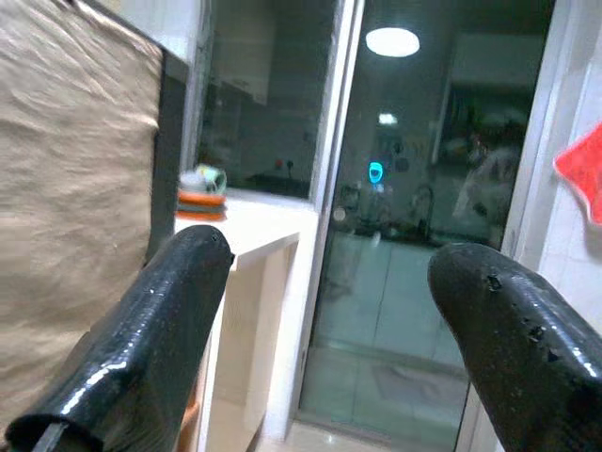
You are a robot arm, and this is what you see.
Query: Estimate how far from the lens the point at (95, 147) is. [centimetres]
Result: 41.4 cm
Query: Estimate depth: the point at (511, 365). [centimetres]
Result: 6.9 cm
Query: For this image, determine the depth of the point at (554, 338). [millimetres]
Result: 60 mm
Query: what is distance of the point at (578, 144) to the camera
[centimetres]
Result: 89.5 cm
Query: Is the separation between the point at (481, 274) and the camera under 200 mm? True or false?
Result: true
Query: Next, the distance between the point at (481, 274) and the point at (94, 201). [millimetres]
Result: 437 mm
